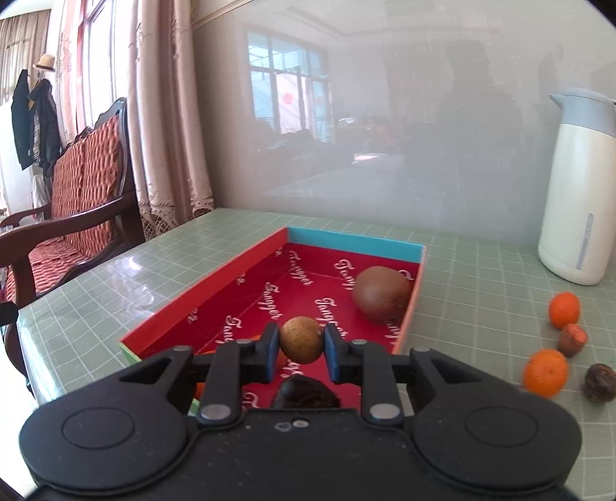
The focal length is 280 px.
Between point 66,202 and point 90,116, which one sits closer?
point 66,202

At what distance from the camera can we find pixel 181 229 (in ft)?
1.810

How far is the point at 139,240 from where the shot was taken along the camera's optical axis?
0.755m

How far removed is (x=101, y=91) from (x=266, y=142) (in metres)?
1.404

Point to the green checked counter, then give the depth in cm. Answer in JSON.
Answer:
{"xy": [481, 285], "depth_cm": 29.2}

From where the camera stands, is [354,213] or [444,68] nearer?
[444,68]

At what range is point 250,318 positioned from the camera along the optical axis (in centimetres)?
27.6

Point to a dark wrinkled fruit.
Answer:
[600, 382]

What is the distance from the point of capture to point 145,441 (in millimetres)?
42

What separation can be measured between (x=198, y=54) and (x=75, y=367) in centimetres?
75.9

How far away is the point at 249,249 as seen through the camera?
285 mm

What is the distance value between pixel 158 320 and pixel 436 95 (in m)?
0.494

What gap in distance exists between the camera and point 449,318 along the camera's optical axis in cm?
25.0

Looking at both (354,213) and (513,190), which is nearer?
(513,190)

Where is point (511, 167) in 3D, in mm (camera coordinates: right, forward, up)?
(340, 353, 153)

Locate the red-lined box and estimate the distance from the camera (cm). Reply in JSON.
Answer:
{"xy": [216, 287], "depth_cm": 24.9}

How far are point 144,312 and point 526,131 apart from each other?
60.0 centimetres

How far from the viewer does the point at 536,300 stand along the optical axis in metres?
0.248

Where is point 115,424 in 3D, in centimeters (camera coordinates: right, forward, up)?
(-4.0, 4.4, -3.5)

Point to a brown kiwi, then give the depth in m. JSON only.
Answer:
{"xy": [381, 293], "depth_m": 0.239}

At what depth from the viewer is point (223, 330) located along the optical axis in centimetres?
26.0

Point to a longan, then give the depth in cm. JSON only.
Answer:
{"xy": [300, 344], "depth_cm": 11.8}

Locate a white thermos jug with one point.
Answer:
(576,200)
